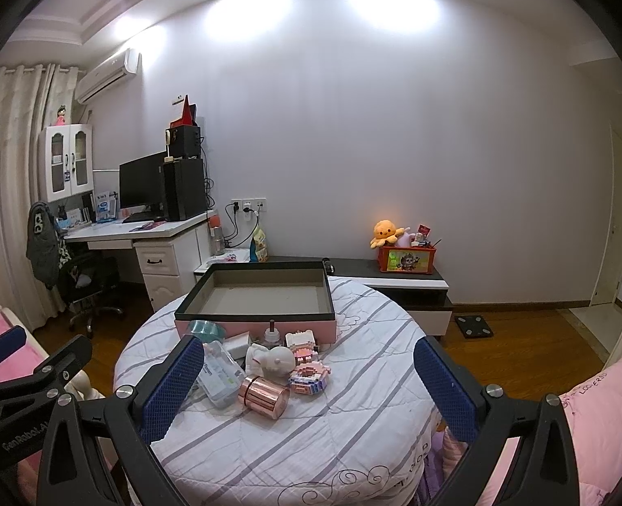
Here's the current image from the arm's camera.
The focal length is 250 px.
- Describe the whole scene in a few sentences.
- A round table with a quilted, striped white cover stands in a room with pale walls and a wooden floor, holding an open box and a cluster of small items. Behind it are a white desk with a monitor and speakers, and a low cabinet with toys on it. Black gripper arms with blue pads reach in from the lower left and right.
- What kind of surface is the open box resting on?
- It is resting on a round table covered with a white, striped, quilted cloth.
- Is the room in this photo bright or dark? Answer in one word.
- Bright
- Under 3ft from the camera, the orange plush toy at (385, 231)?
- no
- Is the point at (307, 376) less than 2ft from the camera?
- yes
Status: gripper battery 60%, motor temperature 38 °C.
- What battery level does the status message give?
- The status message gives a battery level of 60%.
